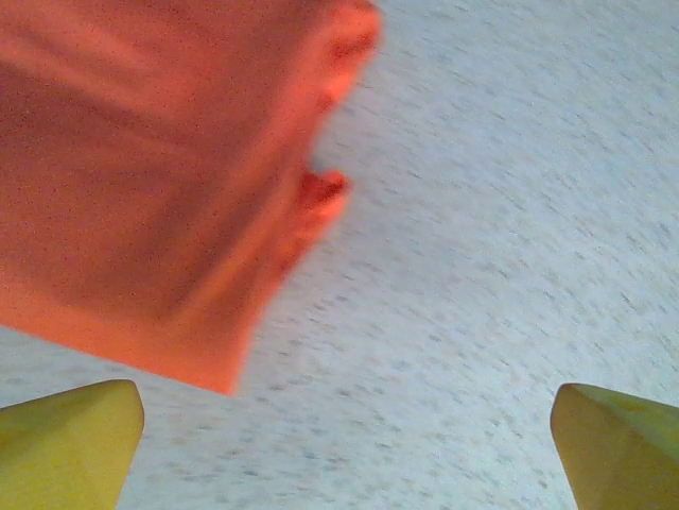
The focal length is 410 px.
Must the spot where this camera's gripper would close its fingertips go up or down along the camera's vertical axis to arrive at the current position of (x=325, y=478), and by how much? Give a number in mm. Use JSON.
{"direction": "down", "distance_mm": 70}

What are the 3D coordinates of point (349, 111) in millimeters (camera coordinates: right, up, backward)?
(6, 84, -241)

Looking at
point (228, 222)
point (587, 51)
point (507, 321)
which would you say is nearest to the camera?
point (228, 222)

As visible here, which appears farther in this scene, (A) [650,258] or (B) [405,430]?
(A) [650,258]

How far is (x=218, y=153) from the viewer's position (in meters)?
0.166

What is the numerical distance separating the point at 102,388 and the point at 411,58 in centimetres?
24.7

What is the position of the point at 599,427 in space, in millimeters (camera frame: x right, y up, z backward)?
(49, -33, -77)

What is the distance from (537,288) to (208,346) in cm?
18.0

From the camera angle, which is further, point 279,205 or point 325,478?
point 325,478

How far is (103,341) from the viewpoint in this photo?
14.9 cm

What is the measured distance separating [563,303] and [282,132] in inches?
7.15

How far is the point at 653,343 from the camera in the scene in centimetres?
23.6

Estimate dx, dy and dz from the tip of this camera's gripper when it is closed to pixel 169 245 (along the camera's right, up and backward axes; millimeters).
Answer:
(-65, 37, -62)

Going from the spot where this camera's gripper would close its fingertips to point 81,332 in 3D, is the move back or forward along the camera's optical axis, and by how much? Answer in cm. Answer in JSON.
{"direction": "forward", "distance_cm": 5.4}

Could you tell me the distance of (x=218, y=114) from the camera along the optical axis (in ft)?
0.555

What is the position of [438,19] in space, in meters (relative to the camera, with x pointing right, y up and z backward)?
(0.065, 0.154, -0.269)

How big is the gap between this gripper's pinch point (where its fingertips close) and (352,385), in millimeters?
115

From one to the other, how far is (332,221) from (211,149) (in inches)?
3.06

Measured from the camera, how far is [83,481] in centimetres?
7.5

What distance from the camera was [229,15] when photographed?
7.03 inches

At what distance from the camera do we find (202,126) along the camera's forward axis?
0.550 ft

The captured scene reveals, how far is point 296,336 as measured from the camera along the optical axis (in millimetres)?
205

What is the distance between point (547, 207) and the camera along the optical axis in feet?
0.811

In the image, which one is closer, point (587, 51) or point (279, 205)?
point (279, 205)

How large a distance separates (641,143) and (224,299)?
28.4 cm

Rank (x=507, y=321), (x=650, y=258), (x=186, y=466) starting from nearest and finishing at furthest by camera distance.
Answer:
(x=186, y=466), (x=507, y=321), (x=650, y=258)
